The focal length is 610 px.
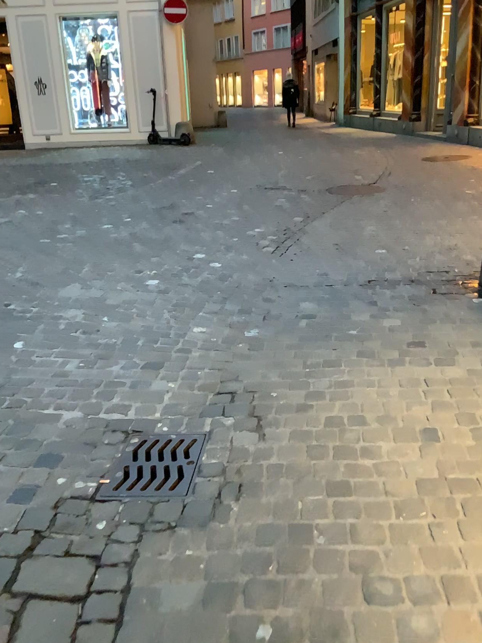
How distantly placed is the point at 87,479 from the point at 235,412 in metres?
0.65

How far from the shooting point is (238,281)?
4.16 meters

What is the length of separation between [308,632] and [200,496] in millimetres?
635

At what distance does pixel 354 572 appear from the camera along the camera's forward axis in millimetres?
1657

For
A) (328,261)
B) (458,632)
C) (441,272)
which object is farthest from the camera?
(328,261)

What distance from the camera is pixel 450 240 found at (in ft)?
15.4

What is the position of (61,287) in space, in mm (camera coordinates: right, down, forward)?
(-1214, -231, 4170)

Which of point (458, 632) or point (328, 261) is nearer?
point (458, 632)

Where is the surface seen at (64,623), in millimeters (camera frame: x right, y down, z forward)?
(-446, 763, 1595)

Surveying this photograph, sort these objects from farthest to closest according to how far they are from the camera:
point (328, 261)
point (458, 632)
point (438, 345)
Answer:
1. point (328, 261)
2. point (438, 345)
3. point (458, 632)

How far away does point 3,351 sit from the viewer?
10.5 feet

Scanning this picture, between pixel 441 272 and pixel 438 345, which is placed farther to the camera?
pixel 441 272

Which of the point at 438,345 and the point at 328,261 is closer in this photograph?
the point at 438,345

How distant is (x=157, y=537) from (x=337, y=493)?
57cm

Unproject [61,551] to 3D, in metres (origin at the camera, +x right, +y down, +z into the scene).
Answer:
(-0.52, 0.67, 1.84)

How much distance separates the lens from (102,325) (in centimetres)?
349

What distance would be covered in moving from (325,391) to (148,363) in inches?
35.8

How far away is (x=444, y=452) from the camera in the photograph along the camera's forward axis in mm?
2116

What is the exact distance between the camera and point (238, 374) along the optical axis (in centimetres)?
285

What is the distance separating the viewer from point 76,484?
2.14 meters

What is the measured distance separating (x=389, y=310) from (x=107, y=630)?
7.63 feet

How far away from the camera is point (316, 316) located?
3.45m

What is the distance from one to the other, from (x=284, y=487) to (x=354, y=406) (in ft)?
1.91
